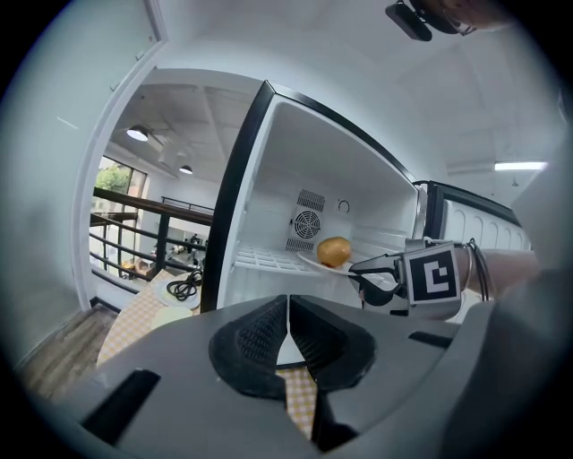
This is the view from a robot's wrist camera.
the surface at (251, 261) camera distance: 21 cm
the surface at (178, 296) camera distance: 31 cm
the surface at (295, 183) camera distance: 38 cm
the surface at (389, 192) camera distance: 30 cm
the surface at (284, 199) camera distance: 37 cm
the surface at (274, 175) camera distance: 36 cm
